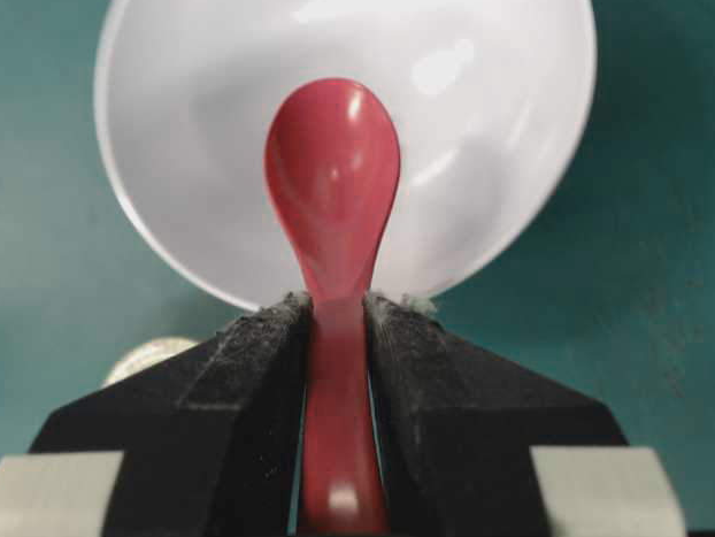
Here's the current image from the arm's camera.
The bowl at (481, 121) is at a depth of 271 millimetres.
The camera is separated from the point at (579, 381) by 265 millimetres.
A straight line from the bowl at (481, 121) to the point at (581, 378) would be 99 millimetres long.
From the point at (562, 498) to the point at (62, 77) it is 314 millimetres.
